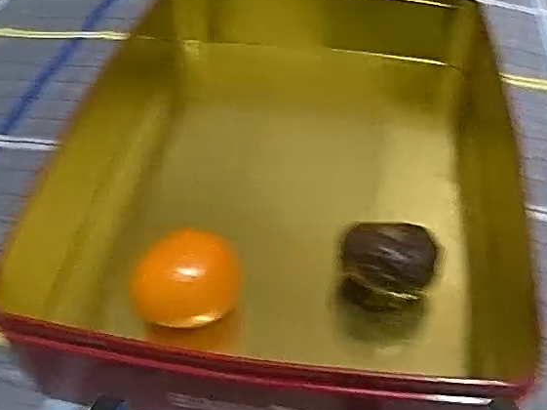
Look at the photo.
**Question:** Passing an item from the spot of the small orange fruit seen at x=189, y=271 to the spot of the dark wrinkled fruit seen at x=389, y=259, which image direction does it move: right or left?
**Answer:** right

**Question:** Which direction would be a mistaken instruction for sliding from the small orange fruit seen at x=189, y=271 over to the dark wrinkled fruit seen at x=389, y=259 in this image, left or right?
**Answer:** left

